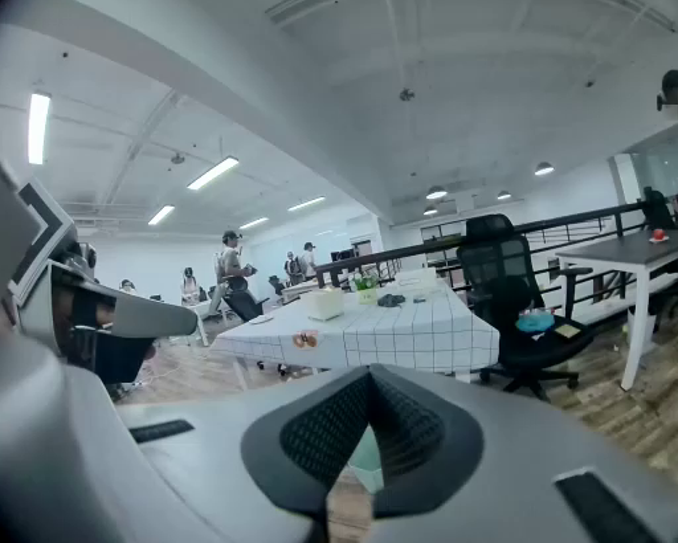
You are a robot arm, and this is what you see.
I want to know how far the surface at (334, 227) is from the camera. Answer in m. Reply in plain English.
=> From where the picture was taken, the surface at (334, 227) is about 5.847 meters away.
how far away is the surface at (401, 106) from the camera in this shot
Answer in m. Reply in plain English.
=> Measured from the camera, the surface at (401, 106) is 2.417 meters away.
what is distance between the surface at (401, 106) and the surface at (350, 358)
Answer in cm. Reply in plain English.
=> The direct distance between the surface at (401, 106) and the surface at (350, 358) works out to 344.0 centimeters.
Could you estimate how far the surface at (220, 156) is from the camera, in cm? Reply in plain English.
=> Relative to the camera, the surface at (220, 156) sits at a depth of 324.9 centimeters.
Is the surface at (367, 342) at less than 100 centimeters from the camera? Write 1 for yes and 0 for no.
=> 1
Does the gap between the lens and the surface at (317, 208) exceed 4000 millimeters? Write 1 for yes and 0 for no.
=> 1
